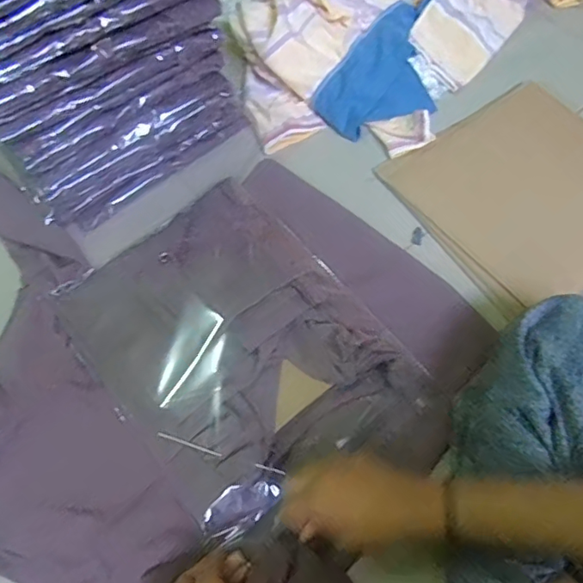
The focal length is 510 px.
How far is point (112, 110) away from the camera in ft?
1.826

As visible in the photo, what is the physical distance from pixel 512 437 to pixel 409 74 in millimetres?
501

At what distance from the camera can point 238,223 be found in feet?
1.947

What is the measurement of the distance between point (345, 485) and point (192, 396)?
7.03 inches

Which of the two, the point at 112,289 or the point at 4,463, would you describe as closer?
the point at 4,463

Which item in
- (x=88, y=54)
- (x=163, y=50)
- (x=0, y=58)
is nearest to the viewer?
(x=0, y=58)

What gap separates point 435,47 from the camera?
723 mm

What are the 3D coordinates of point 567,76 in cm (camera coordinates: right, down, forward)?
(40.8, -31.8, 75.9)

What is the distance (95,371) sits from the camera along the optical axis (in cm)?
53.8

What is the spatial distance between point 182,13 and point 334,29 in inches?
9.64

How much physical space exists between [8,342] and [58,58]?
0.297 meters

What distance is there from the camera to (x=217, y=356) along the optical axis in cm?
52.1

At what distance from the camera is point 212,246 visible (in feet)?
1.899

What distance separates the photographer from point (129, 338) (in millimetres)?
548

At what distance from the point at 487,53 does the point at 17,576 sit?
845 mm

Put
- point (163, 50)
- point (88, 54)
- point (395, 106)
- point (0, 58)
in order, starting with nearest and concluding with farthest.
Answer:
point (0, 58) < point (88, 54) < point (163, 50) < point (395, 106)

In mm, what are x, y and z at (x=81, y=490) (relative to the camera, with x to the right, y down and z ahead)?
(-202, 191, 494)

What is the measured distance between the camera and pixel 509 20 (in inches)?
29.80

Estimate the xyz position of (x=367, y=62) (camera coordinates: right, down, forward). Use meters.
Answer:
(0.105, -0.316, 0.709)

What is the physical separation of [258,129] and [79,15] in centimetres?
26.8

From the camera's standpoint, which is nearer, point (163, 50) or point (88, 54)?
point (88, 54)

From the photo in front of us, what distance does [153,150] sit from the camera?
625 mm

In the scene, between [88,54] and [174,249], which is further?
[174,249]
